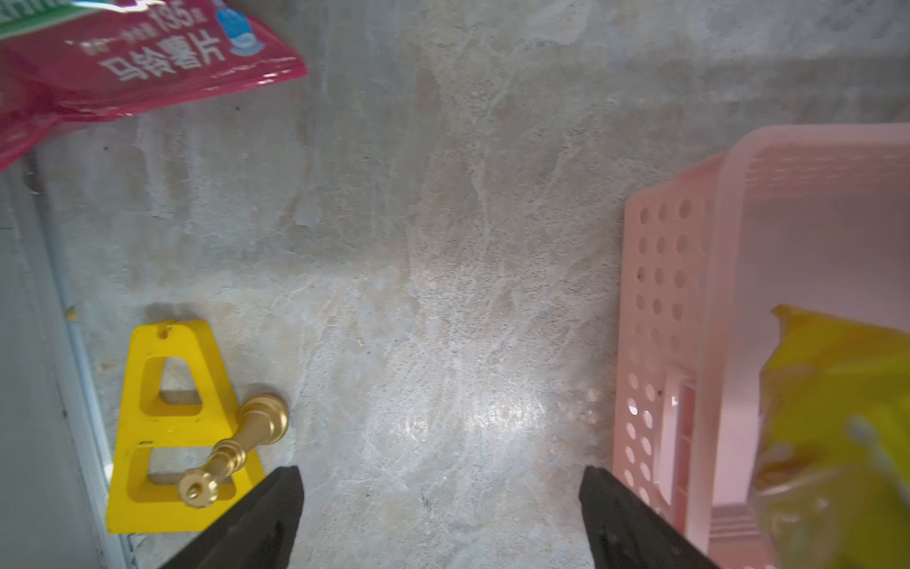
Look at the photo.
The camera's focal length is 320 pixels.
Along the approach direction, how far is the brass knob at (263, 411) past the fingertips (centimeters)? 8.2 centimeters
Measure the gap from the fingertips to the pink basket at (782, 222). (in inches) 10.2 inches
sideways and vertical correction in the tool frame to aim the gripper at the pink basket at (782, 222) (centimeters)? 21.6 centimeters right, then 3.8 centimeters up
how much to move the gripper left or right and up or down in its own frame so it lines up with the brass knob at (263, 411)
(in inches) 4.3 inches left, then 2.3 inches down
